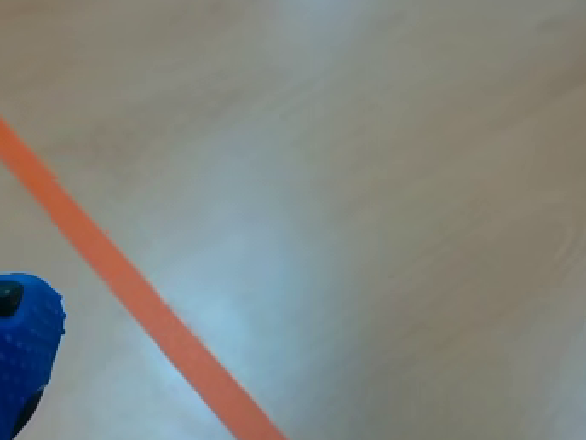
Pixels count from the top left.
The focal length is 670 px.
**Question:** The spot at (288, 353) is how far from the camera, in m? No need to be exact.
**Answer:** 0.35 m

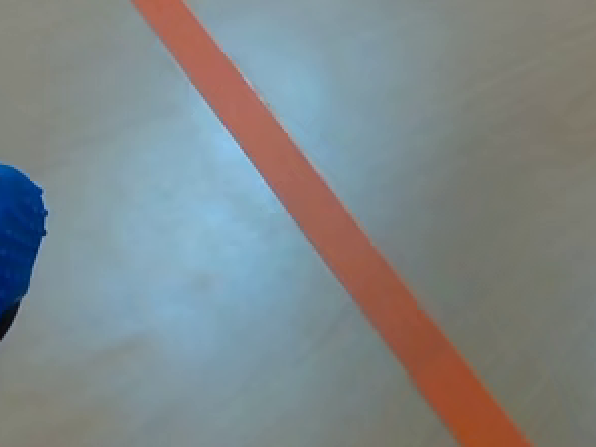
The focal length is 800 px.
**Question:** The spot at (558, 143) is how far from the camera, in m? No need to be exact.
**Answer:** 0.32 m

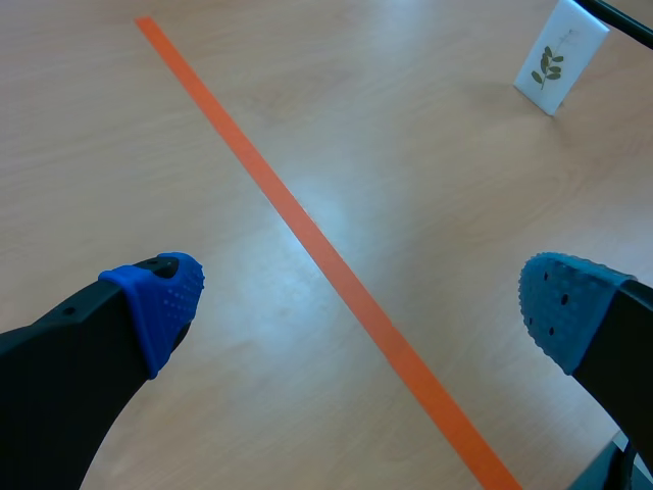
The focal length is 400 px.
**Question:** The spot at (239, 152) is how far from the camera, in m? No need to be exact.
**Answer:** 0.34 m

